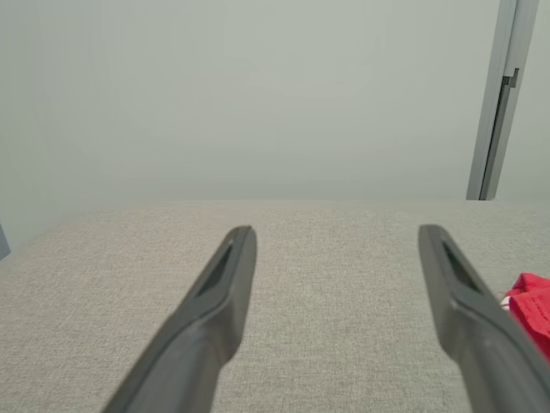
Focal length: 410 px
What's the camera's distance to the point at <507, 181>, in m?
0.759 m.
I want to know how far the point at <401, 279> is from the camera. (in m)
0.337 m.
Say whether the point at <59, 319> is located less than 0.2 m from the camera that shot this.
No.
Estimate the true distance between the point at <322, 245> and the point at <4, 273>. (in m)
0.295 m.
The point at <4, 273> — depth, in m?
0.421 m.
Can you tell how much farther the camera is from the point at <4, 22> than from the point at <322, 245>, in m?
0.275 m.
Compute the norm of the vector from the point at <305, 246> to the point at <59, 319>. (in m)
0.205 m.
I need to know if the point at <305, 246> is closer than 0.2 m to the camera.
No.
